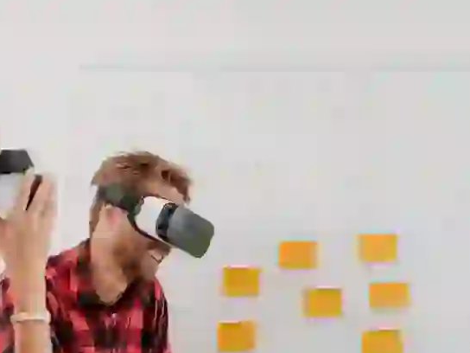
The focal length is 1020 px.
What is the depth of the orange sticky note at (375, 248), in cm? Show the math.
Endpoints: (357, 247), (397, 247)
Physical span ≈ 10.1 cm
Span in pixels = 397 - 357 = 40 px
Distance from the camera = focal length * physical span / span in pixels = 1020 * 10.1 / 40 = 257.6 cm
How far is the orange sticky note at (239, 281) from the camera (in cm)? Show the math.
Endpoints: (222, 281), (259, 281)
Physical span ≈ 9.5 cm
Span in pixels = 259 - 222 = 37 px
Distance from the camera = focal length * physical span / span in pixels = 1020 * 9.5 / 37 = 261.9 cm
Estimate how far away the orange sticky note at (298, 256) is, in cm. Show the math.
Endpoints: (278, 254), (317, 254)
Physical span ≈ 9.9 cm
Span in pixels = 317 - 278 = 39 px
Distance from the camera = focal length * physical span / span in pixels = 1020 * 9.9 / 39 = 258.9 cm
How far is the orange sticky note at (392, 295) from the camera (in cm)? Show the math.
Endpoints: (368, 296), (410, 295)
Physical span ≈ 10.4 cm
Span in pixels = sqrt((410 - 368)^2 + (296 - 295)^2) = 42 px
Distance from the camera = focal length * physical span / span in pixels = 1020 * 10.4 / 42 = 252.6 cm
